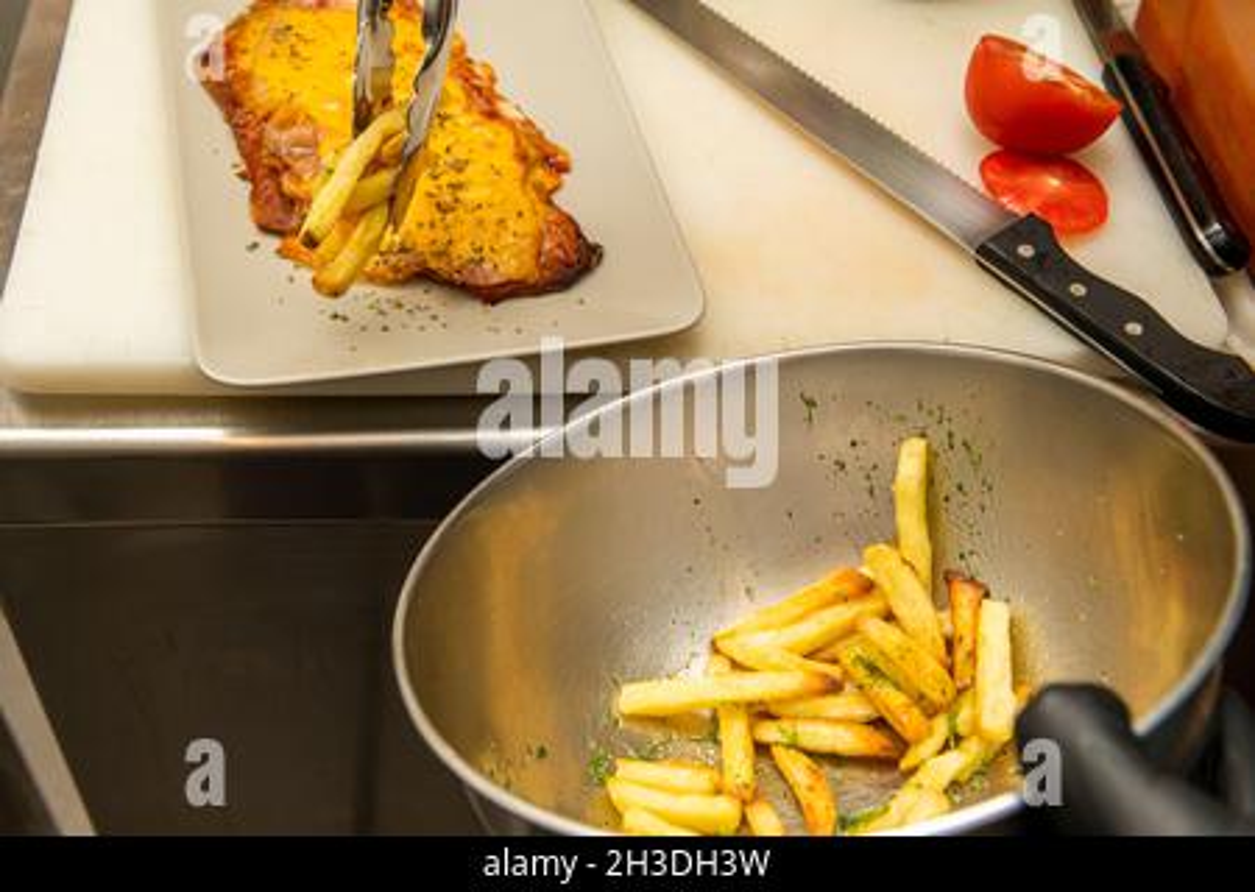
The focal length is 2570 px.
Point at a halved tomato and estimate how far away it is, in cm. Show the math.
Pixel: (1036, 101)
Opposite edges: (969, 71), (1105, 132)
Apparent size = √((1105 − 969)² + (132 − 71)²) = 149 px
Real size ≈ 6.3 cm
Distance from the camera = focal length × real size ÷ apparent size = 2570 × 6.3 ÷ 149 = 108.7 cm
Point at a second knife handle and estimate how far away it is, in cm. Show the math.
Pixel: (1178, 165)
Opposite edges: (1119, 57), (1234, 271)
Apparent size = √((1234 − 1119)² + (271 − 57)²) = 243 px
Real size ≈ 10.1 cm
Distance from the camera = focal length × real size ÷ apparent size = 2570 × 10.1 ÷ 243 = 106.8 cm
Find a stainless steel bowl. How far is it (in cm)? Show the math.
Pixel: (712, 556)
Opposite edges: (394, 639), (1231, 489)
Apparent size = √((1231 − 394)² + (639 − 489)²) = 850 px
Real size ≈ 29.1 cm
Distance from the camera = focal length × real size ÷ apparent size = 2570 × 29.1 ÷ 850 = 88.0 cm
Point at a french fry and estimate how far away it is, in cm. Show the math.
Pixel: (718, 692)
Opposite edges: (620, 701), (832, 681)
Apparent size = √((832 − 620)² + (701 − 681)²) = 213 px
Real size ≈ 7.1 cm
Distance from the camera = focal length × real size ÷ apparent size = 2570 × 7.1 ÷ 213 = 85.7 cm
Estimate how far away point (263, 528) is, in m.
0.965
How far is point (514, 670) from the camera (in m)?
0.859
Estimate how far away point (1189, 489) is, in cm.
82.5
